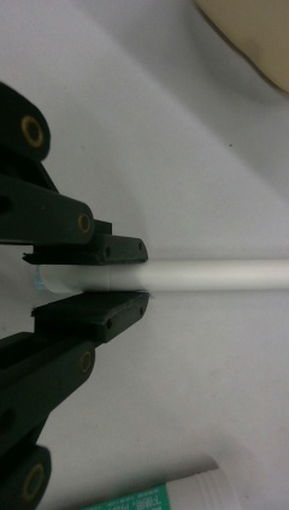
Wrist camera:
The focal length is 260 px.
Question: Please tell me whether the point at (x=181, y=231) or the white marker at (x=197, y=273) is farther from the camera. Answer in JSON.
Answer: {"value": "point at (x=181, y=231)"}

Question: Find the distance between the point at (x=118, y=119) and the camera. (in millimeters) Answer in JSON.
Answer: {"value_mm": 112}

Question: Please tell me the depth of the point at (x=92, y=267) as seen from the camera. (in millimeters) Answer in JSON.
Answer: {"value_mm": 91}

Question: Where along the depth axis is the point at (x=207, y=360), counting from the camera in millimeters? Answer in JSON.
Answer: {"value_mm": 117}

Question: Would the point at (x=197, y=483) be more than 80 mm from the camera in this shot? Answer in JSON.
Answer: {"value": true}

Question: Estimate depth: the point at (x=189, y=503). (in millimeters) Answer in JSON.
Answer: {"value_mm": 98}

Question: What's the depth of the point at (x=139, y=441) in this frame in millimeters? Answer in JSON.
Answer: {"value_mm": 114}

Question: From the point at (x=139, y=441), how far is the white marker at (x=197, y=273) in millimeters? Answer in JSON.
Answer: {"value_mm": 82}

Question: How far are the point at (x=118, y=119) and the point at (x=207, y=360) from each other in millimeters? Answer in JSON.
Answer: {"value_mm": 113}

